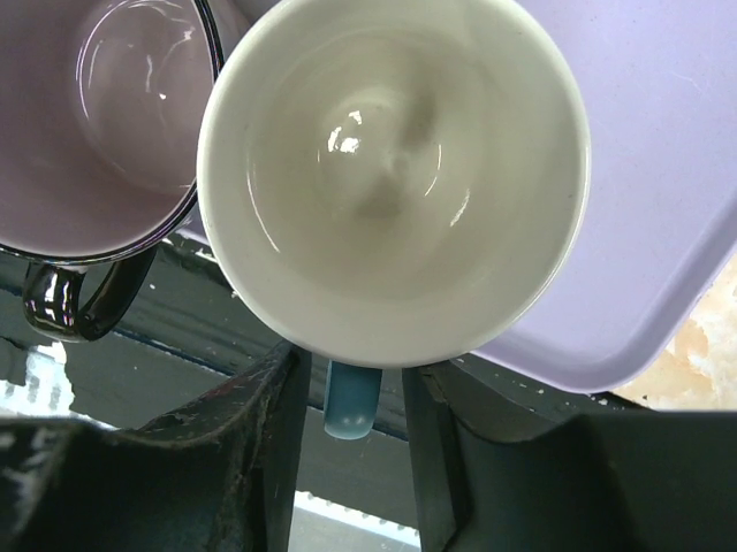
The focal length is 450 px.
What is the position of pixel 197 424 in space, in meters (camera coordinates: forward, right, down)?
(0.075, -0.029, 0.024)

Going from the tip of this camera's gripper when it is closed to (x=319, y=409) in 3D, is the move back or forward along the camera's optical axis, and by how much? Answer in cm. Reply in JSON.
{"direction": "forward", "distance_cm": 8.0}

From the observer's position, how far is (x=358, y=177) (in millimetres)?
169

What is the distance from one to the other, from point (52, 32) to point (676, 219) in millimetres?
256

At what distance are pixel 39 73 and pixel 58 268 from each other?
7.7 cm

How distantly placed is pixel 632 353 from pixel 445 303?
0.15 m

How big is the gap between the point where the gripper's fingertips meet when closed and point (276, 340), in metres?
0.08

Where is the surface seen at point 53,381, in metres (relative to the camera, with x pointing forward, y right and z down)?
(0.222, -0.156, 0.050)

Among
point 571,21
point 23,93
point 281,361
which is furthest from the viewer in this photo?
point 571,21

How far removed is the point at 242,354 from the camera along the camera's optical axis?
0.22 meters

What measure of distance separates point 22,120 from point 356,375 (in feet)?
0.46

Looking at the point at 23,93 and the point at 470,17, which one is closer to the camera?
the point at 470,17

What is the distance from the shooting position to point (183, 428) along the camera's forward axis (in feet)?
0.24

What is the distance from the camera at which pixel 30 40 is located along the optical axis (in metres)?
0.15

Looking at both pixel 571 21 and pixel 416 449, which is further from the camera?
pixel 571 21

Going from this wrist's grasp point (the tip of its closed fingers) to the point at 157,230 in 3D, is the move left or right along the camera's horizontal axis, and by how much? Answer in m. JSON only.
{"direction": "left", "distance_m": 0.053}

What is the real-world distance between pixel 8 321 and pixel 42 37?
13.3cm

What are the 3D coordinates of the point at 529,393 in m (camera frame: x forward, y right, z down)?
(0.229, 0.082, 0.058)

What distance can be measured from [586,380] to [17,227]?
235mm

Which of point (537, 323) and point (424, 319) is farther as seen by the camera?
point (537, 323)

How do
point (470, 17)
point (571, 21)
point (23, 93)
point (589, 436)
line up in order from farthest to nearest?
point (571, 21), point (23, 93), point (470, 17), point (589, 436)

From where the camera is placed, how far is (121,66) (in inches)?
6.55

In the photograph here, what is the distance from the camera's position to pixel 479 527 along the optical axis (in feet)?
0.21

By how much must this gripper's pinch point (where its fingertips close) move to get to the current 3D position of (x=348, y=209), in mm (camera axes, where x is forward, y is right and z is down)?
(20, -4, -46)

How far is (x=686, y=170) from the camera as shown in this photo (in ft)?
0.63

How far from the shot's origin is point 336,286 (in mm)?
120

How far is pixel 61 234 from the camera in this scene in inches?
5.04
